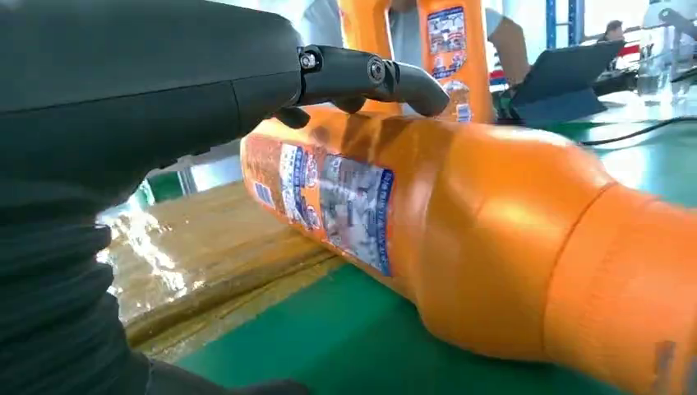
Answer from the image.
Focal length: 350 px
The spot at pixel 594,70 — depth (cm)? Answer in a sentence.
The spot at pixel 594,70 is at a depth of 71.4 centimetres.
